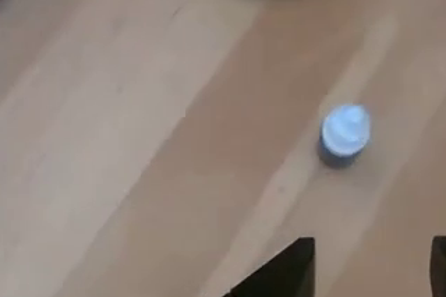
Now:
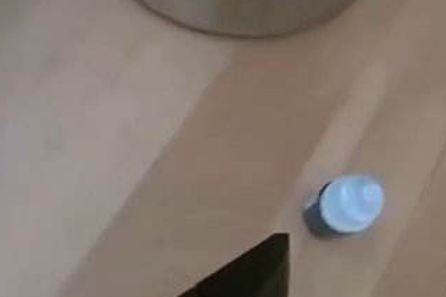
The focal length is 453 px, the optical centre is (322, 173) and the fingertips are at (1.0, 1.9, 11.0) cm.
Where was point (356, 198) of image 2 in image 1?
[345, 121]
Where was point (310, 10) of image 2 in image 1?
out of view
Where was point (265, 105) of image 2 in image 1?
[289, 50]
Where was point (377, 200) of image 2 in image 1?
[360, 119]
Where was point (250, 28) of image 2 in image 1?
out of view
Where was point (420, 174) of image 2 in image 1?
[423, 114]
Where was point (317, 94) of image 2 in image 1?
[334, 40]
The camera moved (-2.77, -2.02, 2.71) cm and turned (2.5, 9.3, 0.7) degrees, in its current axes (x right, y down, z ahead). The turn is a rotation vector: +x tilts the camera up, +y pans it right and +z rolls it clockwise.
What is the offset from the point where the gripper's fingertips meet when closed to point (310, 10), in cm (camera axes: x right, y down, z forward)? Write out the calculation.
Match in image 1: out of view, so can't triangulate
Depth by eye ≈ 18.5 cm
Right of the camera = (x − centre x) × depth / focal length = (310 − 322) × 18.5 / 453 = -0.5 cm
Down from the camera = (y − centre y) × depth / focal length = (10 − 173) × 18.5 / 453 = -6.7 cm
Offset = (right, down, depth) − fingertips = (-0.5, -6.7, 18.5) − (1.0, 1.9, 11.0) = (-1.5, -8.6, 7.5) cm
Between the fingers? no
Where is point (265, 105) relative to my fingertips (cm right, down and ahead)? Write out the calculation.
Match in image 1: (289, 50)
Lens distortion: small
Corrected for the turn = (289, 50) rotated by (-2.5, -9.3, -0.7) degrees = (213, 69)
Shift in x = 213 − 265 = -52 px
Pixels from centre = 213 − 322 = -109 px
Depth = (focal length × move right − pixels from centre × move ahead) / shift = (453 × (-2.77) − (-109) × 2.71) / (-52) = (-1254.81 − (-295.39)) / (-52) = -959.42 / (-52) = 18.5 cm
Right of the camera = (x − centre x) × depth / focal length = (265 − 322) × 18.5 / 453 = -2.3 cm
Down from the camera = (y − centre y) × depth / focal length = (105 − 173) × 18.5 / 453 = -2.8 cm
Offset = (right, down, depth) − fingertips = (-2.3, -2.8, 18.5) − (1.0, 1.9, 11.0) = (-3.3, -4.7, 7.5) cm
Between the fingers? no
